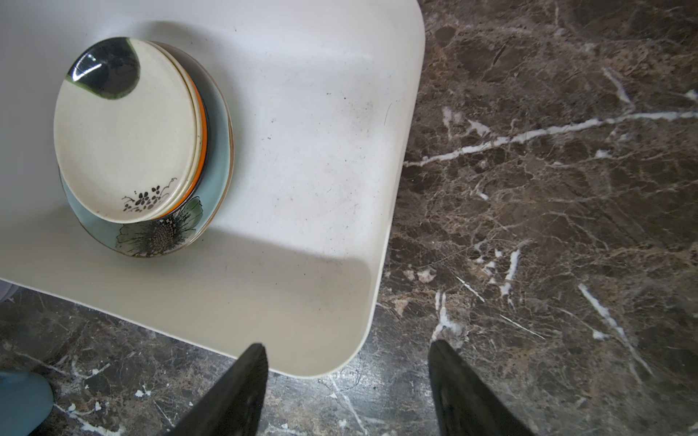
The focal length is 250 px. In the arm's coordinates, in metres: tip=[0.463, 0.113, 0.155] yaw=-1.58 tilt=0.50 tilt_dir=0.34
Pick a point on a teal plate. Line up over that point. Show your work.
Teal plate: pixel (153, 238)
Where the gripper would land: (372, 273)
Error right in the image ≈ -0.222 m
Error up in the image ≈ 0.029 m
Image right, in the arm's axes = (cos(yaw), sin(yaw)) = (cos(-1.58), sin(-1.58)) = (-0.009, -1.000)
Image up, in the arm's axes = (-sin(yaw), cos(yaw)) = (1.000, -0.009)
Move = error right × image right + error up × image up = -0.222 × (-0.009, -1.000) + 0.029 × (1.000, -0.009) = (0.031, 0.222) m
Goal = tip + move = (0.463, 0.113) + (0.031, 0.222) = (0.494, 0.335) m
Distance to move = √(0.031² + 0.222²) = 0.224 m
Already lined up (within 0.02 m)? 0.224 ≥ 0.02, so no
